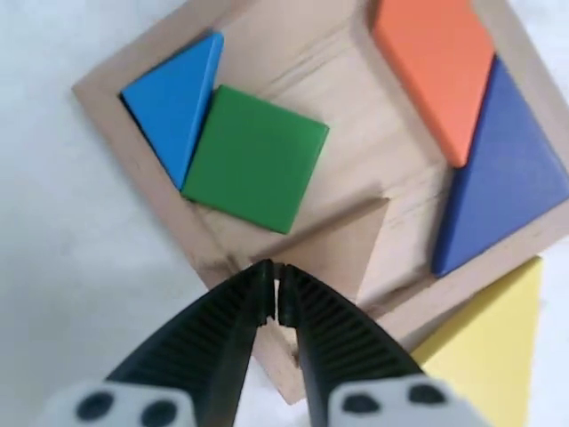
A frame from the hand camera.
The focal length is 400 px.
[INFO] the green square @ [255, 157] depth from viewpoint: 12 cm.
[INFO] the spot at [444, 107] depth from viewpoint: 12 cm.
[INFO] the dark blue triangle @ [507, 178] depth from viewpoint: 13 cm.
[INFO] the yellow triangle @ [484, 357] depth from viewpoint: 13 cm.
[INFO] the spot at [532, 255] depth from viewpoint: 13 cm.
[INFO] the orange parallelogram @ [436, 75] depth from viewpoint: 12 cm.
